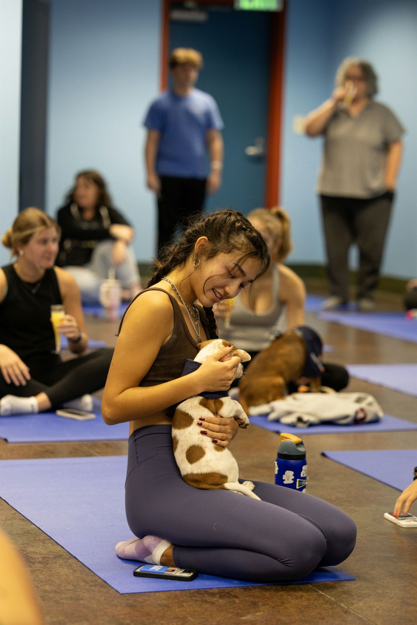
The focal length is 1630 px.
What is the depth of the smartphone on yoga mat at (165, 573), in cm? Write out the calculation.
Opposite edges: (134, 569), (197, 575)
Actual span ≈ 14.8 cm
Span in the image = √((197 − 134)² + (575 − 569)²) = 63 px
Depth = focal length × actual span ÷ span in the image = 1630 × 14.8 ÷ 63 = 382.9 cm
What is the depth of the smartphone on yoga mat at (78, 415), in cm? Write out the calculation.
Opposite edges: (55, 411), (95, 418)
Actual span ≈ 16.8 cm
Span in the image = √((95 − 55)² + (418 − 411)²) = 41 px
Depth = focal length × actual span ÷ span in the image = 1630 × 16.8 ÷ 41 = 667.9 cm
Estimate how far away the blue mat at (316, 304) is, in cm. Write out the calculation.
Opposite edges: (305, 299), (325, 299)
Actual span ≈ 17.5 cm
Span in the image = 325 − 305 = 20 px
Depth = focal length × actual span ÷ span in the image = 1630 × 17.5 ÷ 20 = 1426.2 cm
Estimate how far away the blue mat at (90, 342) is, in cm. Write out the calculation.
Opposite edges: (60, 343), (106, 343)
Actual span ≈ 27.7 cm
Span in the image = 106 − 60 = 46 px
Depth = focal length × actual span ÷ span in the image = 1630 × 27.7 ÷ 46 = 981.5 cm
